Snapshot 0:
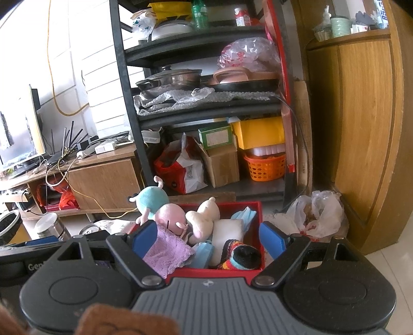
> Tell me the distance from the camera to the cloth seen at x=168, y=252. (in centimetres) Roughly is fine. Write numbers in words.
Thirty-three centimetres
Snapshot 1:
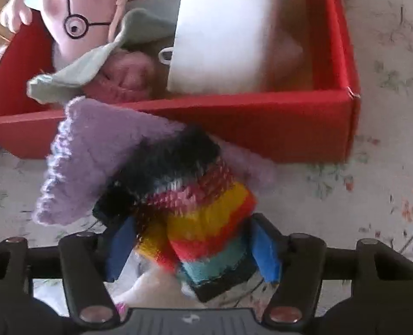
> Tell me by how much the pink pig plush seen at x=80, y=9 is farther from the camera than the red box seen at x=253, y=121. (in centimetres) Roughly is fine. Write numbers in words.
Six centimetres
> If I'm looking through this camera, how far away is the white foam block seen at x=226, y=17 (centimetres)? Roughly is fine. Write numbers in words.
Seventeen centimetres
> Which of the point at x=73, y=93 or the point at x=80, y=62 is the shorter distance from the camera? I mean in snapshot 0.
The point at x=80, y=62
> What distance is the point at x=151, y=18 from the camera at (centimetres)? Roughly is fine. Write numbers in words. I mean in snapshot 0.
Fifty-three centimetres
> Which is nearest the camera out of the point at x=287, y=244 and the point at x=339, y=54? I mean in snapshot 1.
The point at x=287, y=244
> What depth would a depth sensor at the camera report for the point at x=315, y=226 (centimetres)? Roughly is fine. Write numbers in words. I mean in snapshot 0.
Fifty-three centimetres
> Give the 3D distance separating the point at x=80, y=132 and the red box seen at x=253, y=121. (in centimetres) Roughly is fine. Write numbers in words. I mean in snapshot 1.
Eight centimetres
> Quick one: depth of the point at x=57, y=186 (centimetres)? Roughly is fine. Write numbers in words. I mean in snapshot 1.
Fourteen centimetres
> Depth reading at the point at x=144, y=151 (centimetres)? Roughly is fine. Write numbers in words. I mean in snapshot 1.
Fourteen centimetres
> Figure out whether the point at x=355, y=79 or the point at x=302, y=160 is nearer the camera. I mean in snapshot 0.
The point at x=355, y=79
